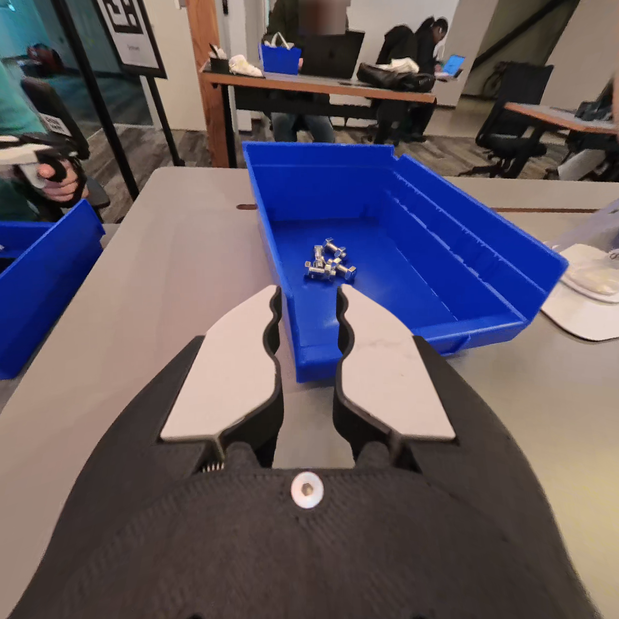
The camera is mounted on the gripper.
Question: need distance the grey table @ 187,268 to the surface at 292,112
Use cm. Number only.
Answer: 149.3

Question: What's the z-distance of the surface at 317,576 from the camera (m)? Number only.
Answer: 0.039

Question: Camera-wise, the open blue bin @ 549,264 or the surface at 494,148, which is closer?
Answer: open blue bin @ 549,264

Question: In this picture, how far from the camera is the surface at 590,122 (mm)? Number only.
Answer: 1809

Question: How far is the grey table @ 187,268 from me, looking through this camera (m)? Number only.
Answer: 0.306

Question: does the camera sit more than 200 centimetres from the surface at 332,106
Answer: No.

